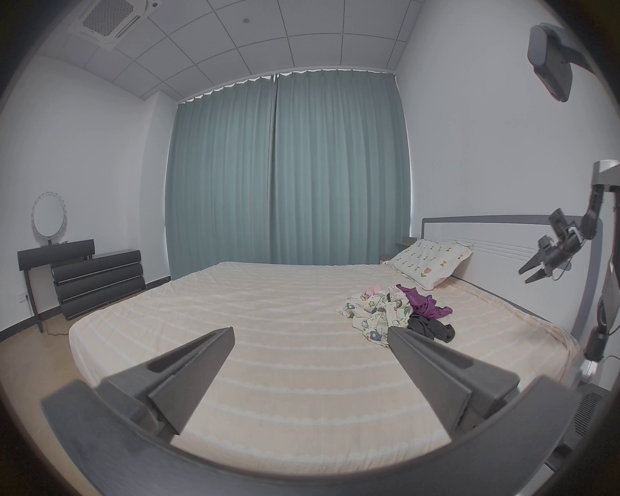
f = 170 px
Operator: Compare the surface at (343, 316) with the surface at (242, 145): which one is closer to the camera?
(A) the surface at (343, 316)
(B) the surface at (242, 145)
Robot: A
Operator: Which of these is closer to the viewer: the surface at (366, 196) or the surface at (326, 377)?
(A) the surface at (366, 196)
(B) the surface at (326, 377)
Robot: B
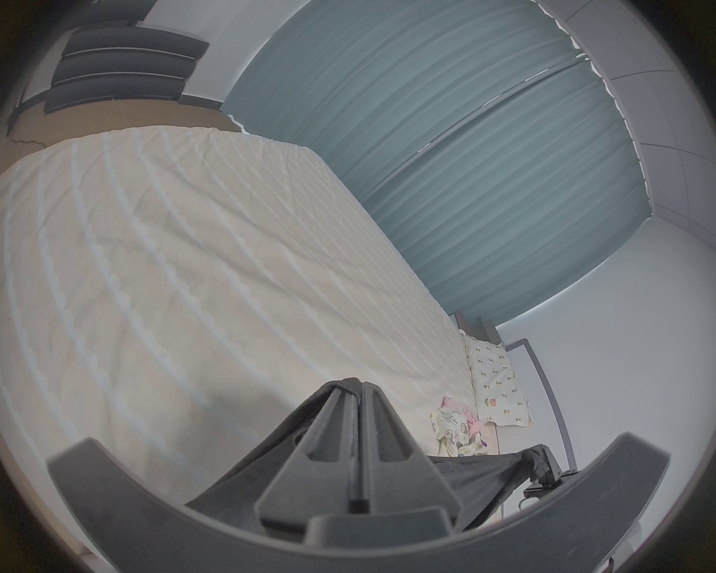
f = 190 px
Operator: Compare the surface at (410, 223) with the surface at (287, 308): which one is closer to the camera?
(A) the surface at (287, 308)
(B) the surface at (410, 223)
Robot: A
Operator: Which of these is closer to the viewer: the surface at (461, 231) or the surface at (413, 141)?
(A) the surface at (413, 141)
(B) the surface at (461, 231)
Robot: A
